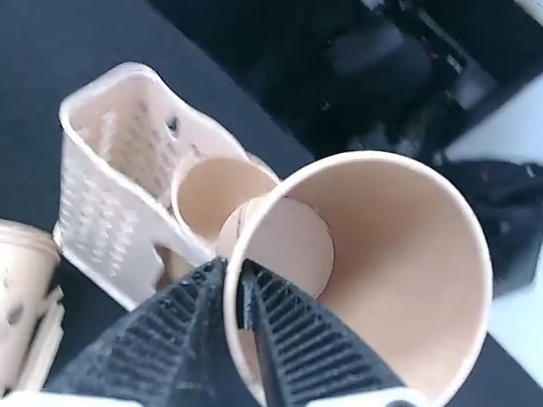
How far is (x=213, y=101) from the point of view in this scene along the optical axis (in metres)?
0.492

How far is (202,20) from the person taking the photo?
830mm

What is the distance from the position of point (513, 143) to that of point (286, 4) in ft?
2.004

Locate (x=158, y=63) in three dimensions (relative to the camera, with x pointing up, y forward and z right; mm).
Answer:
(152, 484, -122)

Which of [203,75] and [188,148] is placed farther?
[203,75]

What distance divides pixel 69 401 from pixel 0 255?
24.5 cm

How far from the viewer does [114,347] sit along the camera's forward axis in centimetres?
9.2

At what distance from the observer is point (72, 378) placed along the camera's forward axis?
84 millimetres

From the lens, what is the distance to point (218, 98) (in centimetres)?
49.6

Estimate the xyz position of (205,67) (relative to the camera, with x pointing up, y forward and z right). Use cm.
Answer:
(15.5, 50.9, -7.4)

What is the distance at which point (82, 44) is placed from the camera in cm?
45.6

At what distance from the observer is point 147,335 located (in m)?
0.097

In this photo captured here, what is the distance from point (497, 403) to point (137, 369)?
488 millimetres

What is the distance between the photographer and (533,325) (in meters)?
0.891

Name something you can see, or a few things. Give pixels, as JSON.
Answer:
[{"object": "tan paper cup", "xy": [386, 247]}]

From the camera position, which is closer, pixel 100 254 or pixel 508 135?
pixel 100 254

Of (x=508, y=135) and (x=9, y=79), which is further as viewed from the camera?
(x=508, y=135)
